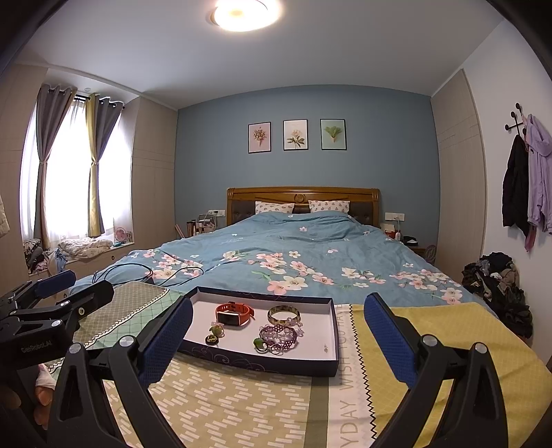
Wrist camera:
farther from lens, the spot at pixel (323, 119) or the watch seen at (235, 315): the spot at pixel (323, 119)
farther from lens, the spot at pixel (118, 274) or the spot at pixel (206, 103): the spot at pixel (206, 103)
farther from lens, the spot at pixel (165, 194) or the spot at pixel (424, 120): the spot at pixel (165, 194)
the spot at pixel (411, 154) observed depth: 2.06 m
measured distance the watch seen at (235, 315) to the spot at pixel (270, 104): 2.74 m
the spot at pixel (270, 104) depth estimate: 2.36 m
